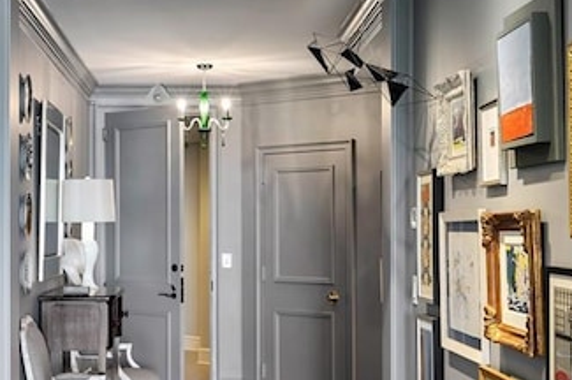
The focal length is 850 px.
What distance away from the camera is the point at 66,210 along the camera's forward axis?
4.95 meters

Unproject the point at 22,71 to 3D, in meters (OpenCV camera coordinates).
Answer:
(-1.25, -0.57, 4.01)

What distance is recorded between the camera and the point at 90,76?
6.58 meters

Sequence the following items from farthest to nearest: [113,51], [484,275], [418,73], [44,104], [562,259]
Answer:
1. [113,51]
2. [44,104]
3. [418,73]
4. [484,275]
5. [562,259]

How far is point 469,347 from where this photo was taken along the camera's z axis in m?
2.99

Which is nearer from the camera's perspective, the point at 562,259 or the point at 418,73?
the point at 562,259

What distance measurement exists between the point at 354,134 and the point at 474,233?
12.0 ft

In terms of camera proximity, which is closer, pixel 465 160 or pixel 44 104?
pixel 465 160

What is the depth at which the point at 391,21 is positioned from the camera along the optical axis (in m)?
3.87

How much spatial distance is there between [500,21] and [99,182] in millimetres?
2898

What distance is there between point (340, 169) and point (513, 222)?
4124mm

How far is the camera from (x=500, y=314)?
2648 millimetres

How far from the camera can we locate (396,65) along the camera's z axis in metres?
3.85

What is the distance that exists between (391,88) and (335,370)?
11.2 feet

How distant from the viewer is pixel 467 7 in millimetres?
3124

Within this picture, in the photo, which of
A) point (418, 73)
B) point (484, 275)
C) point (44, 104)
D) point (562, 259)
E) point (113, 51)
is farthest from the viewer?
point (113, 51)

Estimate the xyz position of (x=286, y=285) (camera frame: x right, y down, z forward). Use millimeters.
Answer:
(-1, 772, 6865)

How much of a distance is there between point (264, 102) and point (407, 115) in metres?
3.29

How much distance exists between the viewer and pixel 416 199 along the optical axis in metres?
3.78

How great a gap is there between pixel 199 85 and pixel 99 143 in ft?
3.14

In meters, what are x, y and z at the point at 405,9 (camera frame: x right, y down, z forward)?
(0.52, -0.78, 3.87)

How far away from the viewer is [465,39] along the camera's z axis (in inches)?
123
